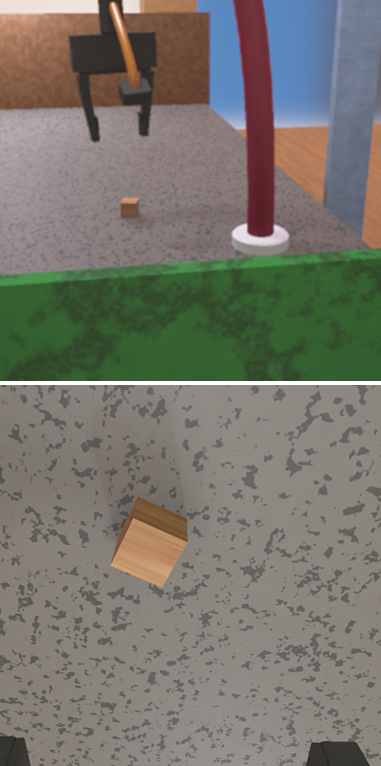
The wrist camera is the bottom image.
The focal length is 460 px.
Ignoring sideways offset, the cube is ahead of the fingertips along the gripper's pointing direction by 117 mm.
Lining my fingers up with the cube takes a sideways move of 7 mm to the left.
